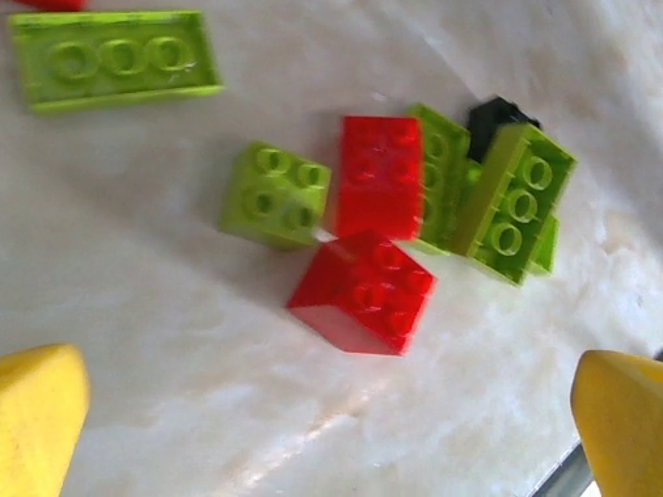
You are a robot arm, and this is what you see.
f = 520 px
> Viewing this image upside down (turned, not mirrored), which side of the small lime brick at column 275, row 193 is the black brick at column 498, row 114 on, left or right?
Left.
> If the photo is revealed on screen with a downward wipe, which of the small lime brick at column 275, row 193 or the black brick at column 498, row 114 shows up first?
The black brick.
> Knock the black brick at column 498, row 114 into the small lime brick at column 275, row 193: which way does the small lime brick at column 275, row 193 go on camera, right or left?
Left.
